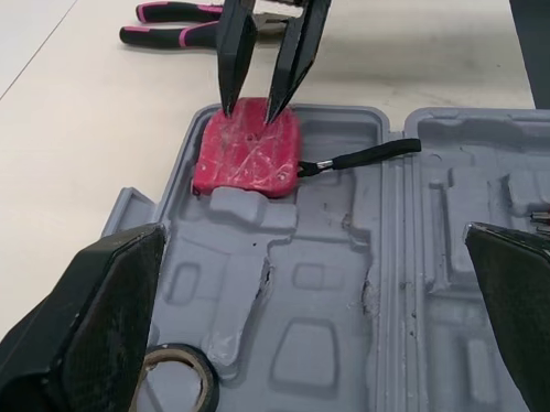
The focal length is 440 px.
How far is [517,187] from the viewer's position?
0.216 metres

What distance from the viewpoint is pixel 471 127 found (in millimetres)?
244

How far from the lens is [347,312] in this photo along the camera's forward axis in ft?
0.661

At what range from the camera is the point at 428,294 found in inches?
7.74

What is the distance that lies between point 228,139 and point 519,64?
20.5 centimetres

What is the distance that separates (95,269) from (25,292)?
8.28 inches

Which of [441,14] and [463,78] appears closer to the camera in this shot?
[463,78]

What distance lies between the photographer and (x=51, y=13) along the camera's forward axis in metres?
0.429

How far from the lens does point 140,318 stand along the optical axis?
0.084 meters

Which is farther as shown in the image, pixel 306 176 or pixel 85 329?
pixel 306 176

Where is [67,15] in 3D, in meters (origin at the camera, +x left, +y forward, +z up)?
(0.206, 0.425, 0.190)

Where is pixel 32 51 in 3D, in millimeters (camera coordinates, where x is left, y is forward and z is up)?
(224, 395, 143)

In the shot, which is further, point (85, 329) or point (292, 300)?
point (292, 300)

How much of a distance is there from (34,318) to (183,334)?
150mm

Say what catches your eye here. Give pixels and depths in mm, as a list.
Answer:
- pliers (172, 12): 368 mm

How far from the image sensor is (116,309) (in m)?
0.071

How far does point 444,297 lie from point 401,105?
0.140 m

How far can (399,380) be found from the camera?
0.172m
